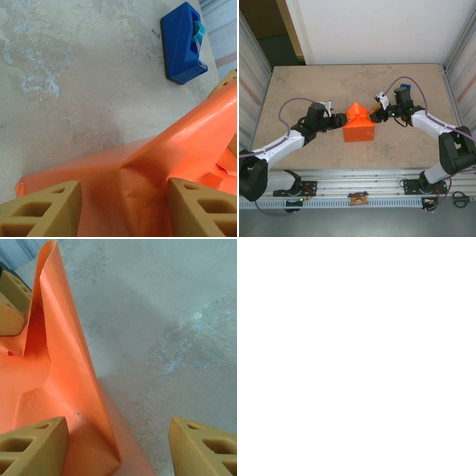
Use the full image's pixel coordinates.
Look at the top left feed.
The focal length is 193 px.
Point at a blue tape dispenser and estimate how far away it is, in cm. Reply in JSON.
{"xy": [182, 44], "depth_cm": 38.3}
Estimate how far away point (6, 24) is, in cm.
20.5
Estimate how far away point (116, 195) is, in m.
0.082
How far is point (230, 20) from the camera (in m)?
0.656
